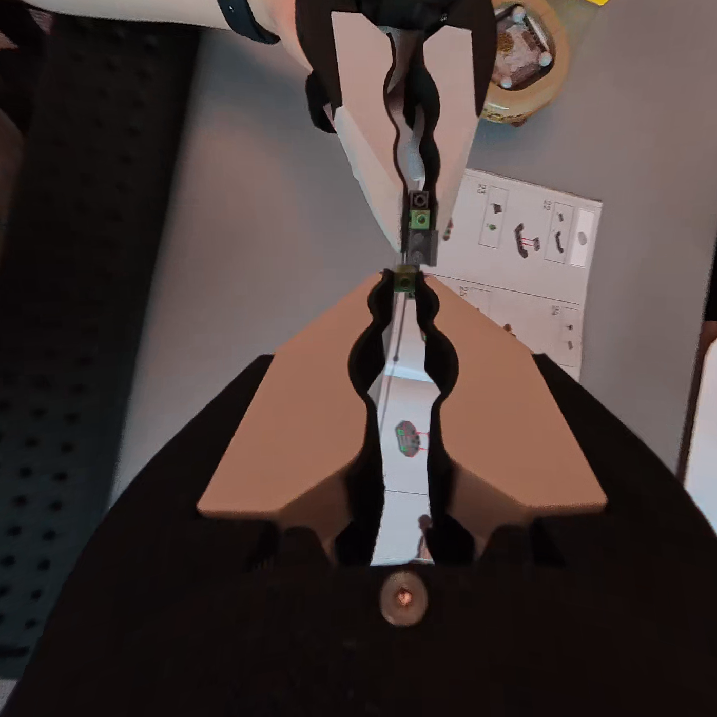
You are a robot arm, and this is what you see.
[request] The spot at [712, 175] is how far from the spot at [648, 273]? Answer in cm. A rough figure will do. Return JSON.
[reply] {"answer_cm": 12}
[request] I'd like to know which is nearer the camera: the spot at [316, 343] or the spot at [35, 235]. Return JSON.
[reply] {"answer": "spot at [316, 343]"}
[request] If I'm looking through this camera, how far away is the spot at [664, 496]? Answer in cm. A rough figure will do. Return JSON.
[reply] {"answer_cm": 6}
